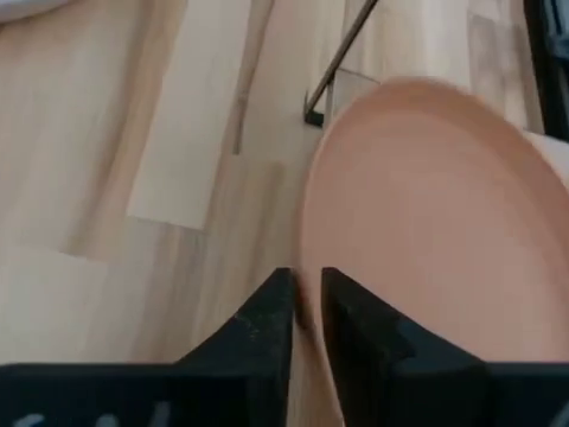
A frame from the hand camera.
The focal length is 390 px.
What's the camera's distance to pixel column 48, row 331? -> 7 inches
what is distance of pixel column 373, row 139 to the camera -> 7 inches
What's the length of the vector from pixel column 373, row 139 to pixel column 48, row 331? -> 7 inches
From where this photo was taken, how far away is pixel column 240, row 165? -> 9 inches
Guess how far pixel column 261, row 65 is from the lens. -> 10 inches
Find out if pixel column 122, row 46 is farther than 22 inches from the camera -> no
